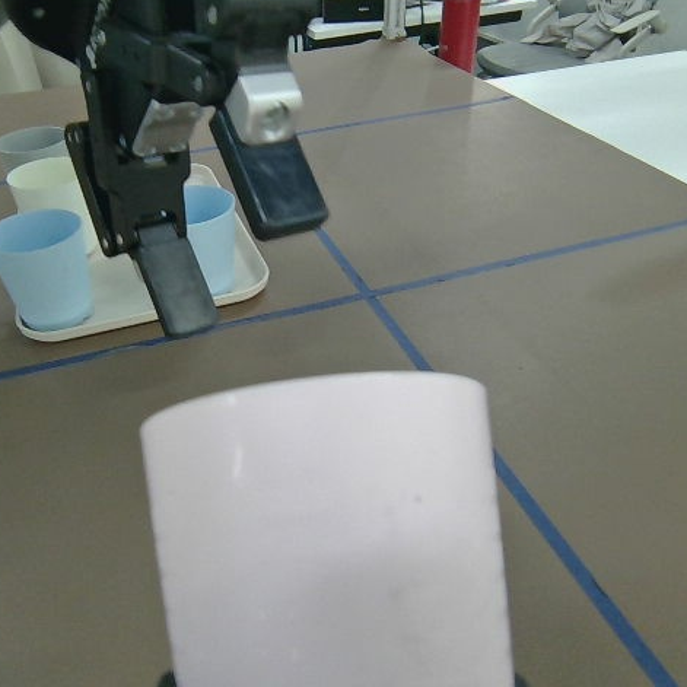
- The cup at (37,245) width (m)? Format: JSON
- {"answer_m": 0.063}
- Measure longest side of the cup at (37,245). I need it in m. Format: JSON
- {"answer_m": 0.093}
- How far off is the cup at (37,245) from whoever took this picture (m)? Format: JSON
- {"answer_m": 0.531}
